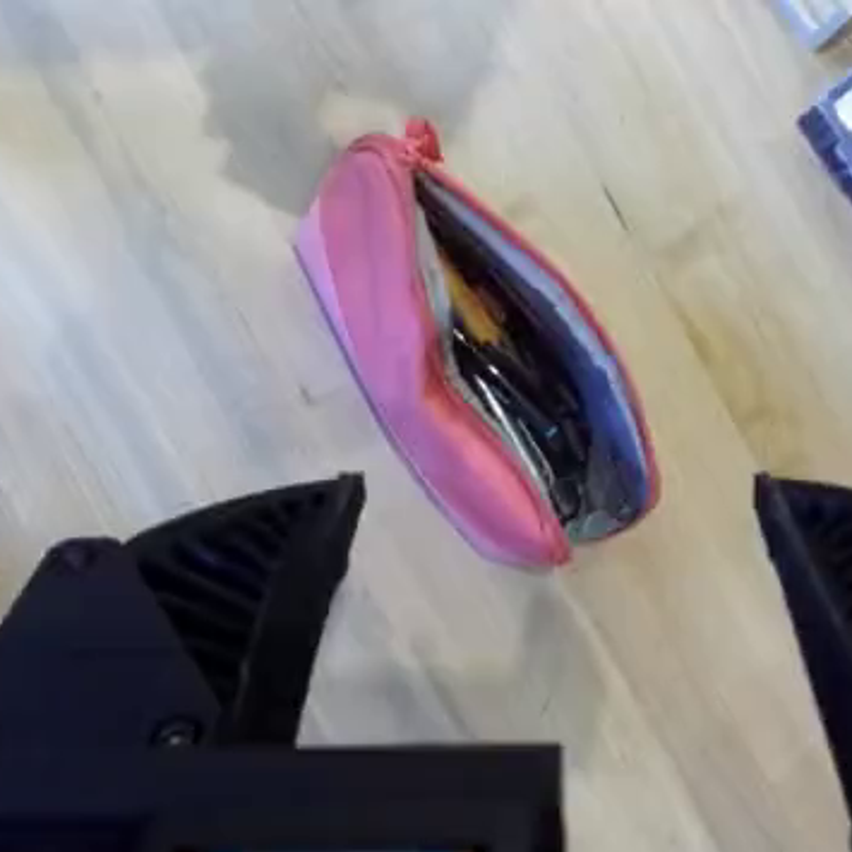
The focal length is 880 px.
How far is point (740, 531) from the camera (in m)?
0.511
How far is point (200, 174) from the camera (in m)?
0.449
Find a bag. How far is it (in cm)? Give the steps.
Position in the image: (488, 370)
Endpoints: (343, 155), (599, 538)
Size in the image = √((599 - 343)² + (538 - 155)²) = 461 px
Actual size ≈ 22.5 cm
Distance from the camera = focal length × actual size / size in the image = 880 × 22.5 / 461 = 43.0 cm
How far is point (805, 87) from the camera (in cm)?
57.9
